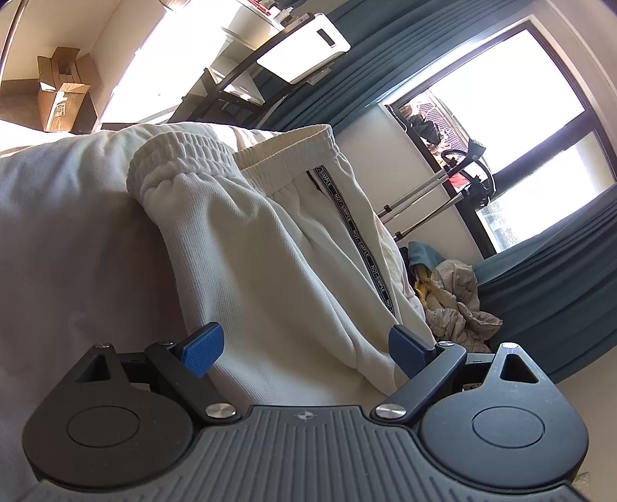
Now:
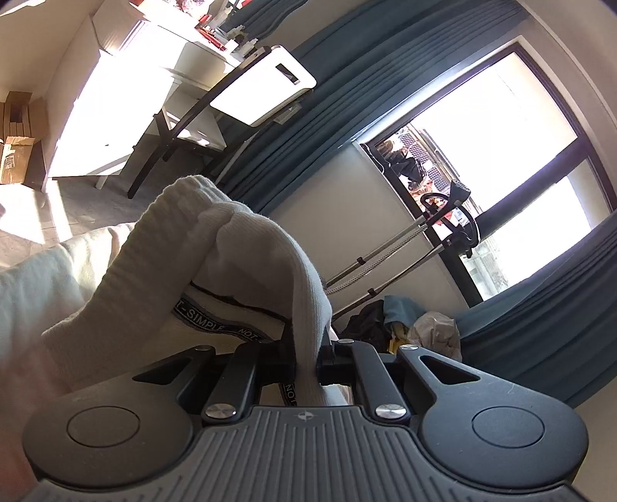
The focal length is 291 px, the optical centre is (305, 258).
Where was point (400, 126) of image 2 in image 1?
[419, 91]
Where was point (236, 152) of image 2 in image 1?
[271, 108]
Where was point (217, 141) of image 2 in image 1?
[257, 96]
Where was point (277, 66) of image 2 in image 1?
[318, 31]
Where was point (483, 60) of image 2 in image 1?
[496, 35]
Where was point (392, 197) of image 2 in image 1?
[414, 153]
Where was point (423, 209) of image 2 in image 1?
[443, 164]
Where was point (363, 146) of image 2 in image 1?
[387, 106]
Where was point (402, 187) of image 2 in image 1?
[422, 145]
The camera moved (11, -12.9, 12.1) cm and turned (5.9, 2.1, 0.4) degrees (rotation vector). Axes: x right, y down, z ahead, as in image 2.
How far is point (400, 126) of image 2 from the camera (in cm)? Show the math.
Match in image 1: (419, 91)
Lens distortion: too large to triangulate
Estimated depth ≈ 157.8 cm
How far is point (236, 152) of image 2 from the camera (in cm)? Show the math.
Match in image 1: (271, 108)
Lens distortion: too large to triangulate
Estimated depth ≈ 157.7 cm
